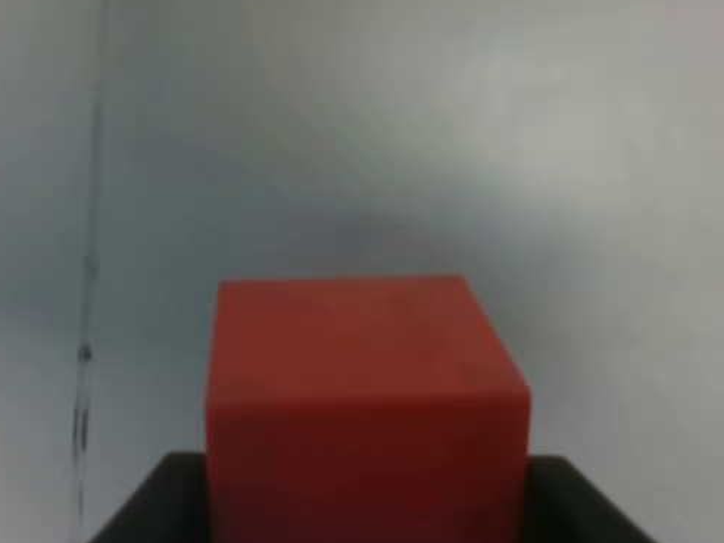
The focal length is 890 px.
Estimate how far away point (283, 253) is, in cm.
18.7
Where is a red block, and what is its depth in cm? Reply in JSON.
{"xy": [370, 406], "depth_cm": 10.6}
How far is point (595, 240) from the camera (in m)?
0.185
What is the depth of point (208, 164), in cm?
18.3
